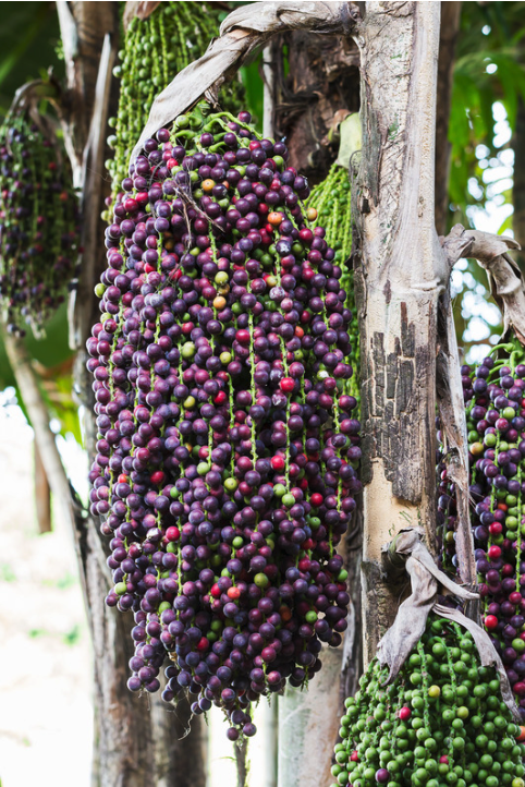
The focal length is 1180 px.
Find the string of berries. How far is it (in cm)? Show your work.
Position in the image: (222, 418)
Opposite edges: (205, 104), (235, 736)
Apparent size = √((235 - 205)² + (736 - 104)²) = 633 px
Actual size ≈ 67.3 cm
Distance from the camera = focal length · actual size / apparent size = 1180 · 67.3 / 633 = 125.5 cm
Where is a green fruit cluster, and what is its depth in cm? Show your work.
Position in the image: (341, 243)
Opposite edges: (332, 165), (358, 400)
Apparent size = √((358 - 332)² + (400 - 165)²) = 236 px
Actual size ≈ 30.4 cm
Distance from the camera = focal length · actual size / apparent size = 1180 · 30.4 / 236 = 152.0 cm
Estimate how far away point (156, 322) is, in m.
1.260
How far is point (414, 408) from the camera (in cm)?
132.4
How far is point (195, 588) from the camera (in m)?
1.226
